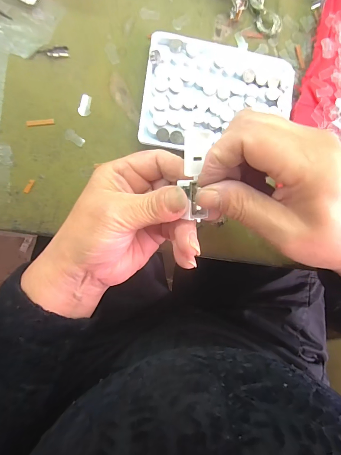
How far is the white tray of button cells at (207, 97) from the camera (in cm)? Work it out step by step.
Edge pixels: (143, 91), (293, 91)
Physical span: about 13.2 cm
Span in the image = 293 - 143 = 150 px
Focal length: about 280 px
Distance = focal length * physical span / span in the image = 280 * 13.2 / 150 = 24.6 cm
